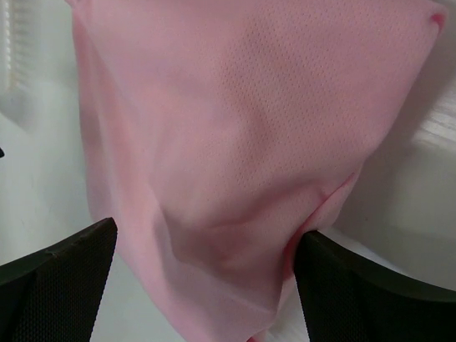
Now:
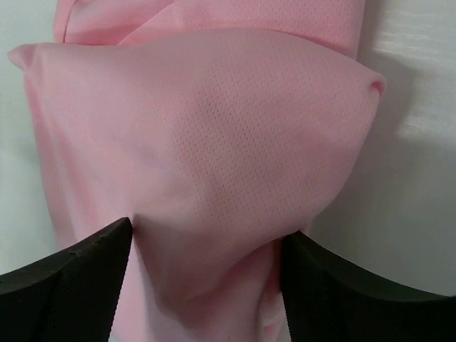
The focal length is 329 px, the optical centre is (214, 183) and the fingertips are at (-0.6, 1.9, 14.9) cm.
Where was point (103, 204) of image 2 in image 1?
[137, 143]
